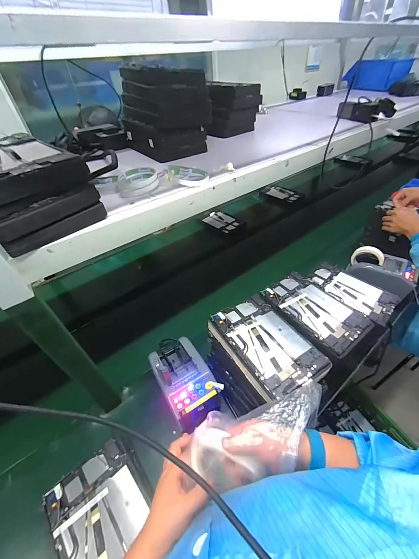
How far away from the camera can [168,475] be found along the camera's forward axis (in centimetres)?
34.9

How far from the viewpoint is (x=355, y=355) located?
63.2 cm

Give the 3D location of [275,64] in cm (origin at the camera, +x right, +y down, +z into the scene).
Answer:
(35.5, -113.9, 127.9)

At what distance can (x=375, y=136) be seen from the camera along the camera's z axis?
82.3 cm

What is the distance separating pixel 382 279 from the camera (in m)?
0.78

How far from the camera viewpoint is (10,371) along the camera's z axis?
35.43 inches

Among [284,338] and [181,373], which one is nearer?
[284,338]

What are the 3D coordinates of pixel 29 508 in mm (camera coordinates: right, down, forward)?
(-358, 457, 496)

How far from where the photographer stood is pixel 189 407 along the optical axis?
1.626ft

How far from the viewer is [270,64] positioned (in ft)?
4.21

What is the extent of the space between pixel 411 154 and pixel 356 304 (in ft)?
6.46

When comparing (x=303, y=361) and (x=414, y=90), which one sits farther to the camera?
(x=414, y=90)

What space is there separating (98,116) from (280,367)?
1272 millimetres

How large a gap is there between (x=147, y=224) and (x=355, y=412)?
1.26 metres

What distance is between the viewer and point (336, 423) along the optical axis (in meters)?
1.05

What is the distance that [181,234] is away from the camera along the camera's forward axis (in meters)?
1.32

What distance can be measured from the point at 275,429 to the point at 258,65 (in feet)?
5.49

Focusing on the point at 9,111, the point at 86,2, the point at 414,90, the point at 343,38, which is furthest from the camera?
the point at 9,111

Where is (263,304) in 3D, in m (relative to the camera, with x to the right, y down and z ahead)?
(0.138, 0.063, 0.600)

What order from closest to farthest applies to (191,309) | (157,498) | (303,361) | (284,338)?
1. (157,498)
2. (303,361)
3. (284,338)
4. (191,309)

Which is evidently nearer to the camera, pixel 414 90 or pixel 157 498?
pixel 157 498

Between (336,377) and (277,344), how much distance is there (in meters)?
0.26

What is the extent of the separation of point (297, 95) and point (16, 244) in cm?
161.4
